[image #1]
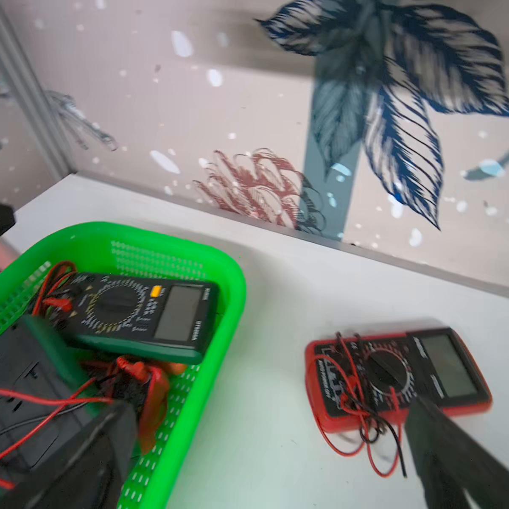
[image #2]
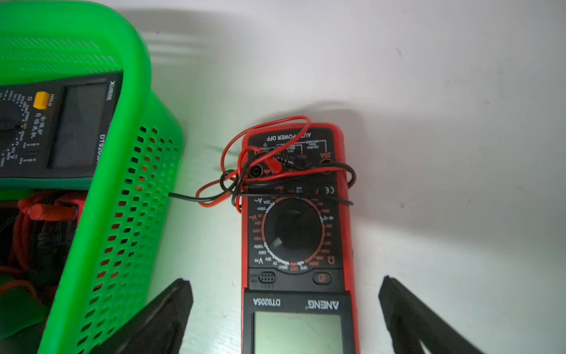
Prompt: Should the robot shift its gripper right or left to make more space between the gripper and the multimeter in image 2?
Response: right

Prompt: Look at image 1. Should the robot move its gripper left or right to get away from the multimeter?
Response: left

